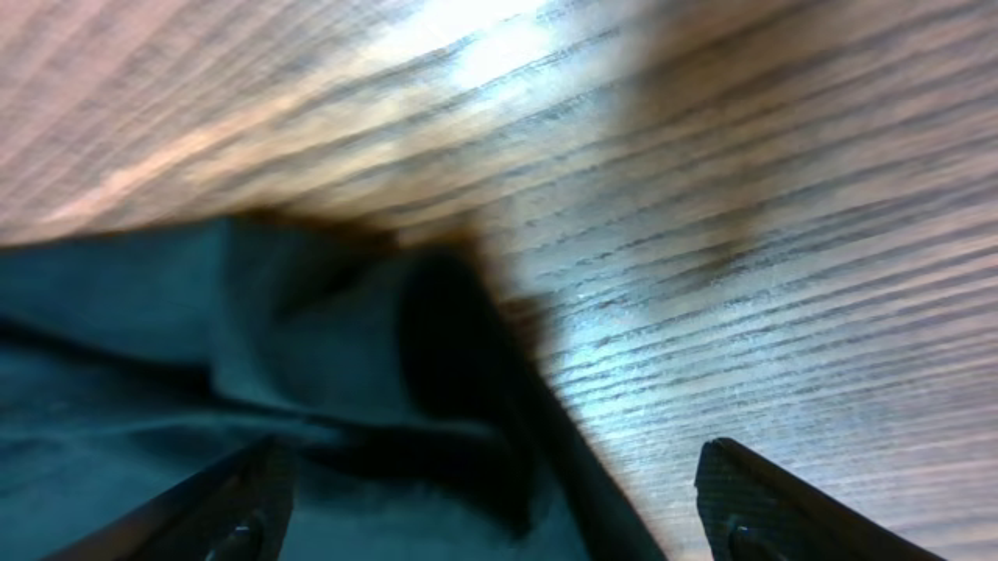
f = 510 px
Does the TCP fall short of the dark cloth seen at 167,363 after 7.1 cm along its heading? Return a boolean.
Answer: False
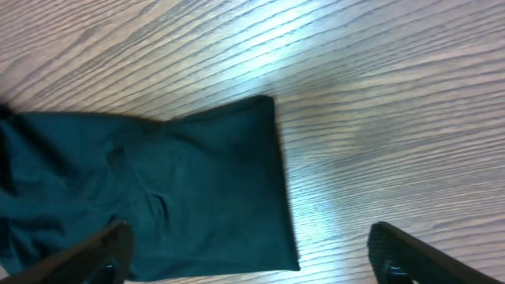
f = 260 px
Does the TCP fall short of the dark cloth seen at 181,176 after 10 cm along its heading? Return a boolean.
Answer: True
